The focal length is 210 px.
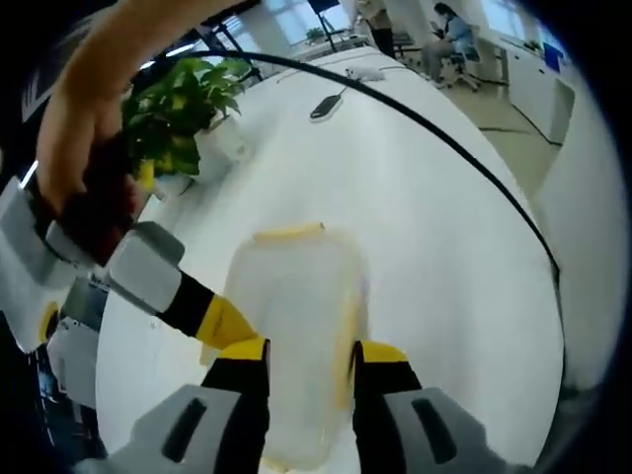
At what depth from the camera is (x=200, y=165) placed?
1.294ft

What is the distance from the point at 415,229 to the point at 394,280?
6.0 centimetres

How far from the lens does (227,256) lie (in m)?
0.294

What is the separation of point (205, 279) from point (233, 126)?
30.3 cm

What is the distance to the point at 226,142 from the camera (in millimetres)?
366

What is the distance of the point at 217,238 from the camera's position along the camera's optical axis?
0.327 meters

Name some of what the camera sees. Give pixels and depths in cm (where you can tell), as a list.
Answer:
- yellow latch (287, 234)
- clear plastic food container (293, 337)
- white table (444, 258): 17.1 cm

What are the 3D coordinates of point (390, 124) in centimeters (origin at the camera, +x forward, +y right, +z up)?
(30.4, 13.5, 20.9)

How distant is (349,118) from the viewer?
1.195 feet

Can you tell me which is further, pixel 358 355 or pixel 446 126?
pixel 446 126

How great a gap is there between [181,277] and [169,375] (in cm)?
30.8

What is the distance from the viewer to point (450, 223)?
0.184 metres

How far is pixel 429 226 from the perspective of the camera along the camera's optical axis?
19.4 cm

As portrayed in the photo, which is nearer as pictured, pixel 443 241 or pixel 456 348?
pixel 456 348

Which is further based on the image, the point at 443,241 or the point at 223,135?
the point at 223,135

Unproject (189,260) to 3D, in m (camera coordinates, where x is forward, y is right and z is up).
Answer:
(0.337, -0.230, -0.030)

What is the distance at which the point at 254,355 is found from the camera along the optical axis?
3.10 inches

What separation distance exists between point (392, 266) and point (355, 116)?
1.076 ft
